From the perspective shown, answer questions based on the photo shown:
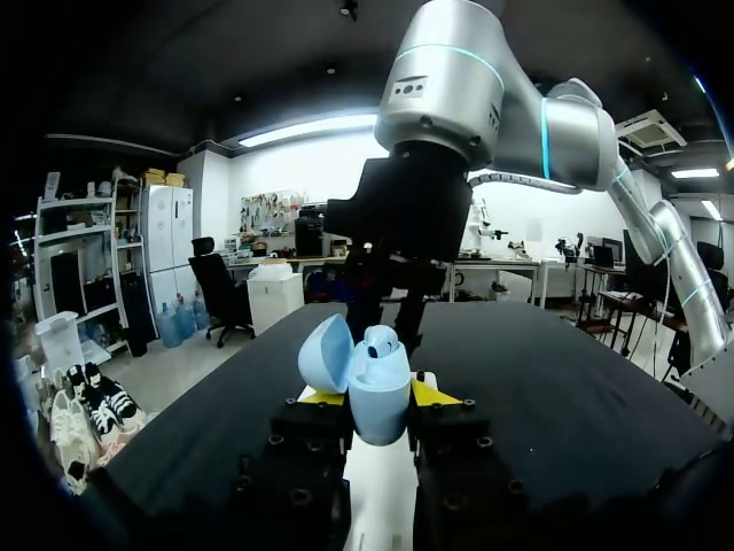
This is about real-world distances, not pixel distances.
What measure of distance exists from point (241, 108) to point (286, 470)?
3889 mm

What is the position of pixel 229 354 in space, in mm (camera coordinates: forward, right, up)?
(1880, -1441, -608)

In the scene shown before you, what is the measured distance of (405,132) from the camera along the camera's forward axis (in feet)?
0.446

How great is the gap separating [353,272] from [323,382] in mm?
78

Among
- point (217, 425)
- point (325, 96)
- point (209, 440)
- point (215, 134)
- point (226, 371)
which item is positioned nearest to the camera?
point (209, 440)

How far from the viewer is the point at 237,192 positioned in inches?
122.43

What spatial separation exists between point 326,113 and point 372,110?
1.965 ft

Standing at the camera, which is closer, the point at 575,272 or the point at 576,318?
the point at 576,318

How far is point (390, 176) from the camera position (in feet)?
0.487

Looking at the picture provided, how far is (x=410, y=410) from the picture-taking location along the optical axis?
9.5 centimetres

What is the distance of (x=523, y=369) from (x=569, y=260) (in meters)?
2.945

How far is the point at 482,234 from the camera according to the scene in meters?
2.510

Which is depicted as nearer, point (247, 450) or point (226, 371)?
point (247, 450)

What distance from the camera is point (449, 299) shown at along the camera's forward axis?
99.76 inches

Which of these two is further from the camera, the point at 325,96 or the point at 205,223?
the point at 205,223

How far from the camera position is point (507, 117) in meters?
0.150

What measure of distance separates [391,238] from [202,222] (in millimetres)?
3681

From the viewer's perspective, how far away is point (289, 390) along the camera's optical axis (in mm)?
273

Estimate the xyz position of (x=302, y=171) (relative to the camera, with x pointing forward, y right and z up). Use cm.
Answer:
(297.7, -114.4, 164.8)

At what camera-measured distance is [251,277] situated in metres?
2.040

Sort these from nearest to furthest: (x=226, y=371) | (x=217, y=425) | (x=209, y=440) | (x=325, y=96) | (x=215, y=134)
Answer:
1. (x=209, y=440)
2. (x=217, y=425)
3. (x=226, y=371)
4. (x=325, y=96)
5. (x=215, y=134)

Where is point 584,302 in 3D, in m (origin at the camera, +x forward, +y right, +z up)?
(2.093, 2.322, -0.154)

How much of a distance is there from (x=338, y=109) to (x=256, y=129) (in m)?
1.218
